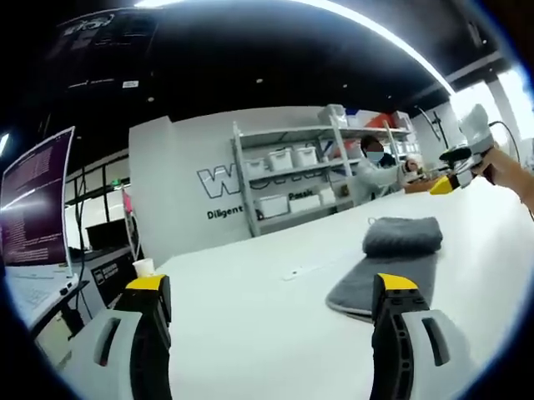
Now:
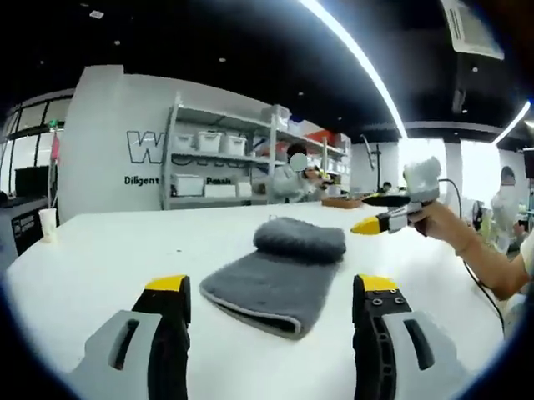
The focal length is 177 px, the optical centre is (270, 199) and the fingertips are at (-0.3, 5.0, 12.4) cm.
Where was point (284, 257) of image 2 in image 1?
[393, 257]
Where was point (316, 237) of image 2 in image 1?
[416, 231]
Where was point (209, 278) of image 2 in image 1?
[334, 291]
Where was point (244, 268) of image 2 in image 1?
[361, 276]
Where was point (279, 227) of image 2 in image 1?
[381, 229]
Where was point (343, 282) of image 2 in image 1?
[445, 269]
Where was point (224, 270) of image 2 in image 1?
[344, 281]
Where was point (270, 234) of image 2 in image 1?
[377, 238]
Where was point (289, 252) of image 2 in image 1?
[396, 252]
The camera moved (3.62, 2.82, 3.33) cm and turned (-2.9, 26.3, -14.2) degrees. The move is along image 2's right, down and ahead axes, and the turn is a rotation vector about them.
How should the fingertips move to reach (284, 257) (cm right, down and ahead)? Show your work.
Same point in image 1: (393, 257)
Lens distortion: too large to triangulate
Depth ≈ 33.2 cm
Right of the camera ≈ 2.9 cm
Down from the camera ≈ 11.4 cm
Offset = (right, down, depth) - fingertips = (2.9, 11.4, 33.2) - (-0.3, 5.0, 12.4) = (3.2, 6.4, 20.8) cm
Between the fingers? no
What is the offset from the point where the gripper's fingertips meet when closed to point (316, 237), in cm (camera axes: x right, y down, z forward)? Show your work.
Same point in image 1: (416, 231)
Lens distortion: too large to triangulate
Depth ≈ 31.5 cm
Right of the camera ≈ 8.6 cm
Down from the camera ≈ 7.0 cm
Offset = (right, down, depth) - fingertips = (8.6, 7.0, 31.5) - (-0.3, 5.0, 12.4) = (8.9, 2.0, 19.1) cm
Between the fingers? no
